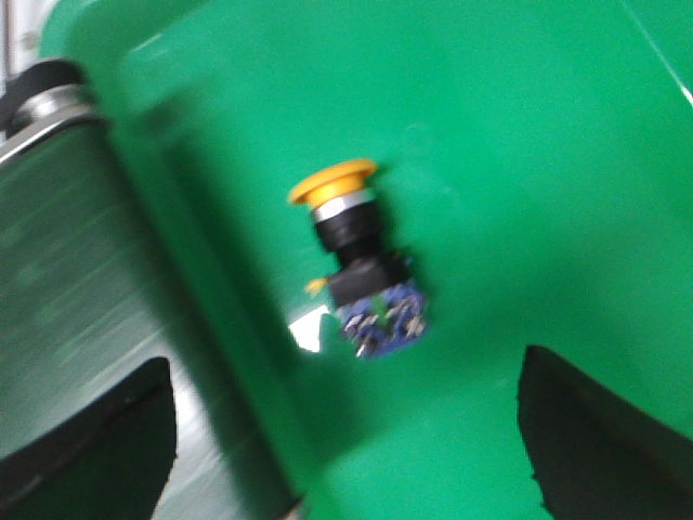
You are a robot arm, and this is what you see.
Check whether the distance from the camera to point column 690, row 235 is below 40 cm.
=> yes
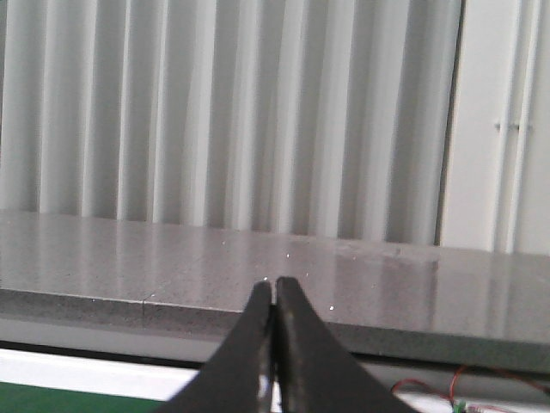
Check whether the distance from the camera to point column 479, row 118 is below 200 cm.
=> yes
